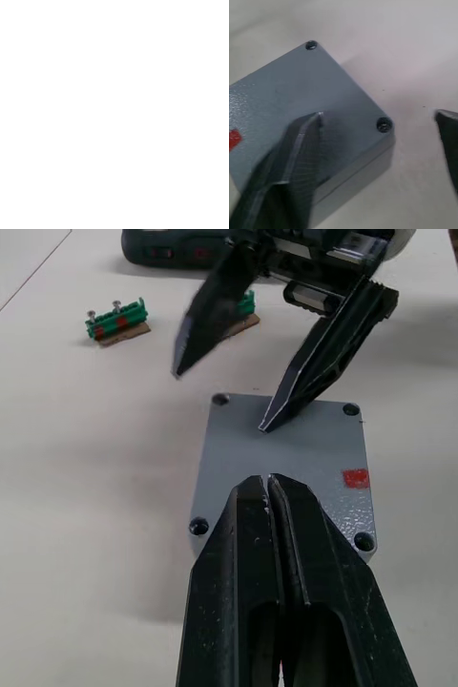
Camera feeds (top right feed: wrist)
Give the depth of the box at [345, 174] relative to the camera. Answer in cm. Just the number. 10.1
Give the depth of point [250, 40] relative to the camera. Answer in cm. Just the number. 22.0
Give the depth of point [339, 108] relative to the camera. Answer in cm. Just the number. 10.9
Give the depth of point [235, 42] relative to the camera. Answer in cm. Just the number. 22.3
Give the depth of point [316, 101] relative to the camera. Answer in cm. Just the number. 11.3
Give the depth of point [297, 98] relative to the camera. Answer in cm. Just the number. 11.6
